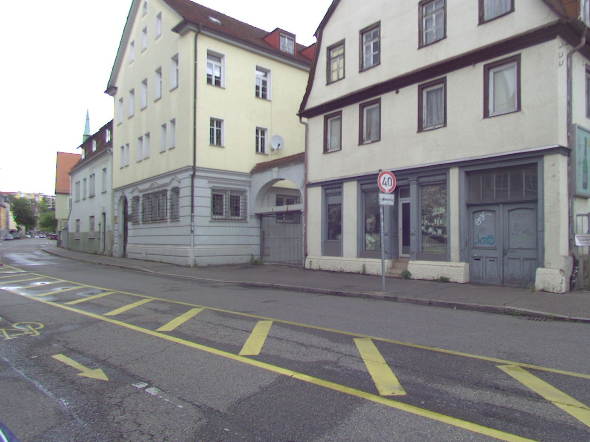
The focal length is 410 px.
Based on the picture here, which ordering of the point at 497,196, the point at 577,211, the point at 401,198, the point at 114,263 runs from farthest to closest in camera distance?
the point at 114,263 > the point at 401,198 > the point at 497,196 > the point at 577,211

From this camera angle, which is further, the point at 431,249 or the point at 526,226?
the point at 431,249

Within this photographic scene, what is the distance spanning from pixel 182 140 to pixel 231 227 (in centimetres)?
458

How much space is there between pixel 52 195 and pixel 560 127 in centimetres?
5953

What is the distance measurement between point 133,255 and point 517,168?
21.3 meters

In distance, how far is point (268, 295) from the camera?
35.8ft

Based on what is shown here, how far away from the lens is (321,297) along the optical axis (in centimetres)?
1059

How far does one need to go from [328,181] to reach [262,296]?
724 cm

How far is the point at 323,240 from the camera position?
16.9 meters

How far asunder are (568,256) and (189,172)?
15405 millimetres

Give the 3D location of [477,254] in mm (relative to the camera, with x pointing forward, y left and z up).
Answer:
(11915, -5452, -964)

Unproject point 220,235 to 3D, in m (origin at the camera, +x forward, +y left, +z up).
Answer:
(20.31, 3.57, -0.66)

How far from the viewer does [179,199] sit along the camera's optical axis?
2039 centimetres

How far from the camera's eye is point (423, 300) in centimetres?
949

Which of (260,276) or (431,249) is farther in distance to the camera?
(260,276)

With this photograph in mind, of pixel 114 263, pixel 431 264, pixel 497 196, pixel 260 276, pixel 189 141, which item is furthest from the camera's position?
pixel 114 263

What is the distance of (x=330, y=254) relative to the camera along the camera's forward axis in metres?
16.5

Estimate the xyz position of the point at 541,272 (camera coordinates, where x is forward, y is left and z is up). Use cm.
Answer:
(1014, -635, -128)

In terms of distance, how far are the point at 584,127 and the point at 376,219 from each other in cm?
690

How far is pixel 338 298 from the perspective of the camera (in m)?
10.3

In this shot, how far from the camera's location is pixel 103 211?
30.4 metres

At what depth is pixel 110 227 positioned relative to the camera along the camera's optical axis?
29.0m

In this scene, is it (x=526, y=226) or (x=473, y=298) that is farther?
(x=526, y=226)
